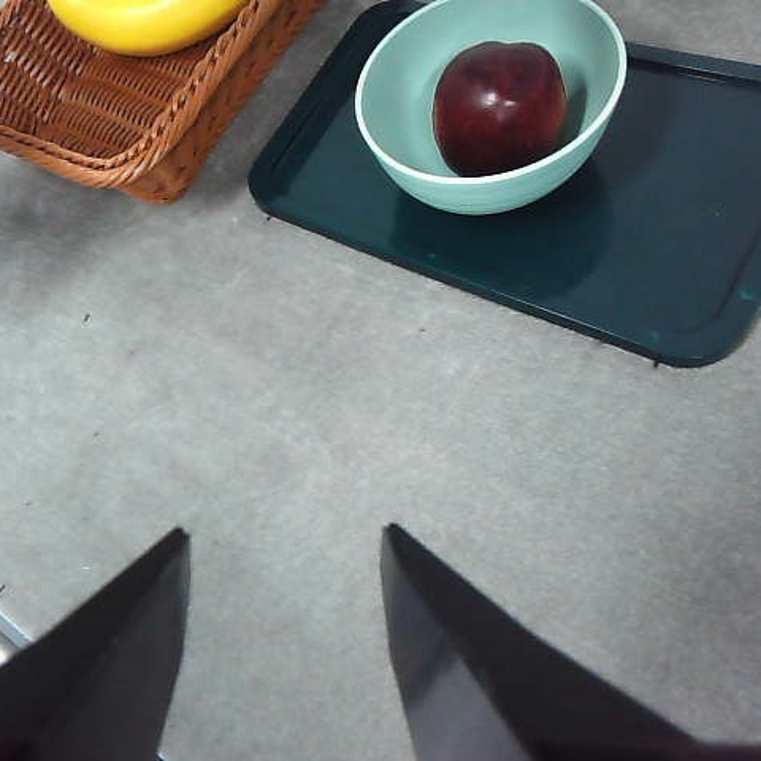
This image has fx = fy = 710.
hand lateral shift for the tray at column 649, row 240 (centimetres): right by 16.9
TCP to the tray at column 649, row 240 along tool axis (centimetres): 22.8
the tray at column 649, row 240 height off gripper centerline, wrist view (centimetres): up by 1.2
